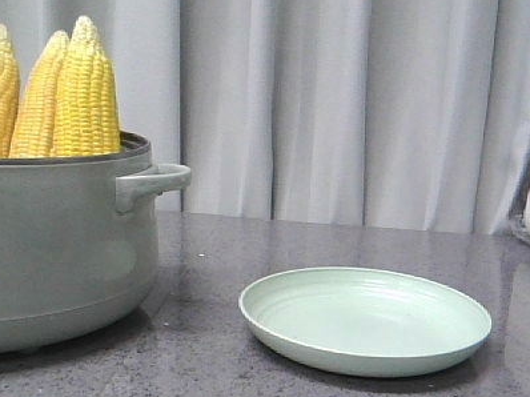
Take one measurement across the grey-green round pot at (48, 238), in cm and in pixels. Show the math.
True span ≈ 12.0 cm
Edge pixels: (40, 159), (60, 340)
Apparent span = sqrt((60 - 40)^2 + (340 - 159)^2) = 182 px
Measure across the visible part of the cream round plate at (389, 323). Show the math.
True span ≈ 18.8 cm
Edge pixels: (243, 312), (489, 331)
Apparent span = sqrt((489 - 243)^2 + (331 - 312)^2) = 247 px
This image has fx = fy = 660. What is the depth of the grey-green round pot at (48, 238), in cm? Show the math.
Depth = focal length * true span / apparent span = 660 * 12.0 / 182 = 43.5 cm
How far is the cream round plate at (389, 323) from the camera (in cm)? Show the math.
Depth = focal length * true span / apparent span = 660 * 18.8 / 247 = 50.2 cm
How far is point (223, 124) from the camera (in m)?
0.890
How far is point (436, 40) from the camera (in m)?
0.855
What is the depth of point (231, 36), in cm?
85.6
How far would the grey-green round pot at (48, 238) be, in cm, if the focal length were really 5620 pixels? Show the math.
Depth = focal length * true span / apparent span = 5620 * 12.0 / 182 = 370.5 cm
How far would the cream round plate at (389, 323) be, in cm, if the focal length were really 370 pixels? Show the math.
Depth = focal length * true span / apparent span = 370 * 18.8 / 247 = 28.2 cm
